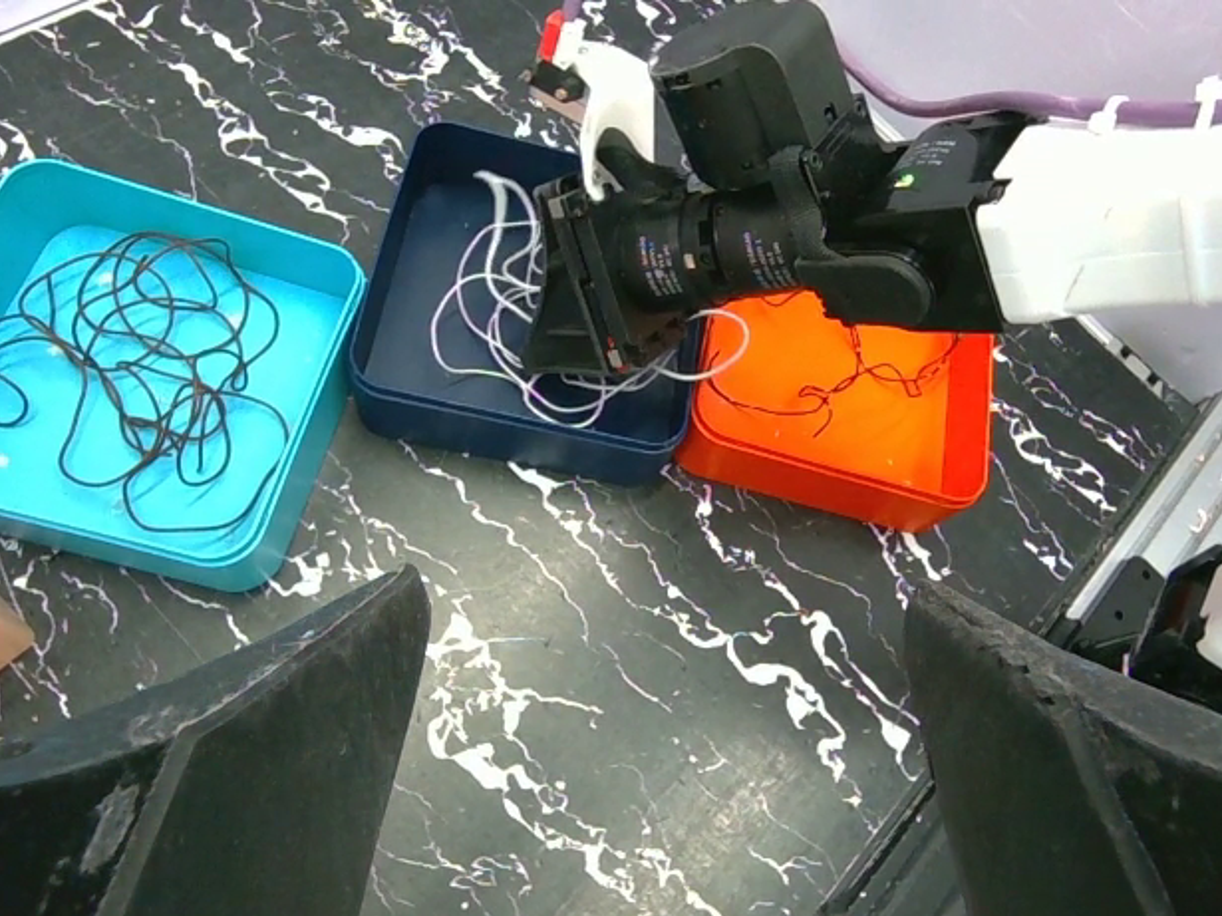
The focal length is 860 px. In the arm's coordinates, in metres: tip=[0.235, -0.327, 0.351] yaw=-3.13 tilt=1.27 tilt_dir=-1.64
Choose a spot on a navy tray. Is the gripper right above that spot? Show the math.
Navy tray: pixel (432, 408)
Going straight down, the gripper lands at: (503, 750)
Gap right in the image ≈ -0.053 m
Gap up in the image ≈ 0.166 m
Image right, in the arm's axes = (cos(yaw), sin(yaw)) = (cos(-3.13), sin(-3.13)) = (-1.000, -0.012)
Image up, in the arm's axes = (-sin(yaw), cos(yaw)) = (0.012, -1.000)
Move = gap right × image right + gap up × image up = -0.053 × (-1.000, -0.012) + 0.166 × (0.012, -1.000) = (0.055, -0.165) m
Target = tip + move = (0.235, -0.327) + (0.055, -0.165) = (0.290, -0.492) m
Distance to move = √(0.055² + (-0.165)²) = 0.174 m
Lined up (within 0.02 m)? 0.174 ≥ 0.02, so no
